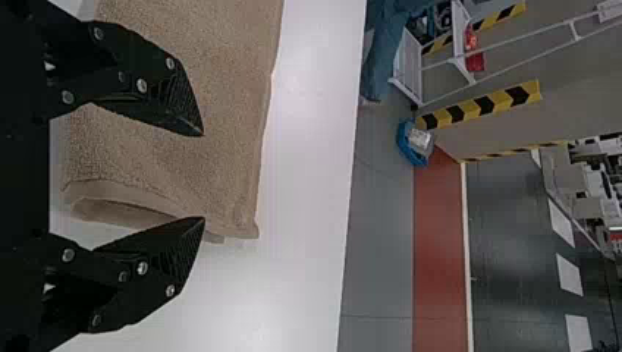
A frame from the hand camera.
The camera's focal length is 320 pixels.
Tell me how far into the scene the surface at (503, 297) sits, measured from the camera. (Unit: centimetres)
318 cm.
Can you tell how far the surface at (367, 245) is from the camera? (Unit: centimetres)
176 cm.
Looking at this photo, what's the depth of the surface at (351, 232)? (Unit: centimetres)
168 cm.
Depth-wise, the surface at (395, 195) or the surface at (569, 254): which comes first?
The surface at (395, 195).
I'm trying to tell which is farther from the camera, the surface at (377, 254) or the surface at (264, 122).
The surface at (377, 254).
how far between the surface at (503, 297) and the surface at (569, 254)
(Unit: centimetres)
411 cm.
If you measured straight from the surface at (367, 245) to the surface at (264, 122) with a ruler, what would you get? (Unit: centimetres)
151 cm.
